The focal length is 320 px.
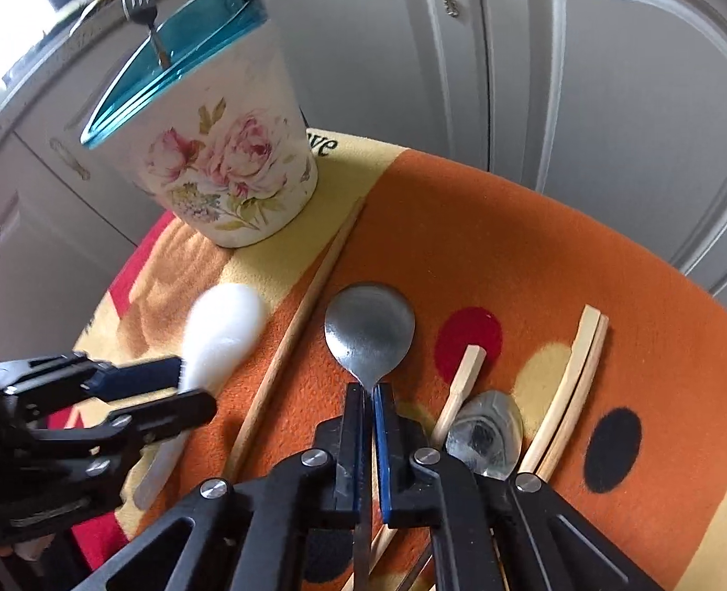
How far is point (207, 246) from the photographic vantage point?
202 millimetres

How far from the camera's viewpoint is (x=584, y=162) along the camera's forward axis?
34.1 centimetres

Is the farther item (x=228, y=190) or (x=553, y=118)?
(x=553, y=118)

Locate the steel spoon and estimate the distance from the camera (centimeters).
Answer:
(368,327), 13.8 centimeters

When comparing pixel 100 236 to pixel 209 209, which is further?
pixel 100 236

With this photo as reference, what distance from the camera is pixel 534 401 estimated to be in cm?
11.0

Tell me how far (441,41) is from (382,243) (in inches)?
14.47

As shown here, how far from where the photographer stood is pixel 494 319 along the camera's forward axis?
131 mm

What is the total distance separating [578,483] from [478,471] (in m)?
0.04

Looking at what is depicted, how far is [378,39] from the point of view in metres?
0.38

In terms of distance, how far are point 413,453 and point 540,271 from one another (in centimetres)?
10.3

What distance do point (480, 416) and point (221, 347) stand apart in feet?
0.41

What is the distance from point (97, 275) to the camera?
0.46 meters

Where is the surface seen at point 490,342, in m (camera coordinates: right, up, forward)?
(0.053, -0.019, 0.127)

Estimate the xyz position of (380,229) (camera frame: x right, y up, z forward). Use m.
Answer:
(0.009, 0.035, 0.168)

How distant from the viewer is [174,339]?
0.17 m

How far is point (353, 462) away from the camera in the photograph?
0.08 metres

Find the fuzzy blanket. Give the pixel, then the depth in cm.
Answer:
(593, 265), 12.8 cm

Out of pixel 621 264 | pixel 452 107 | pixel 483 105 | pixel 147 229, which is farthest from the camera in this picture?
pixel 147 229
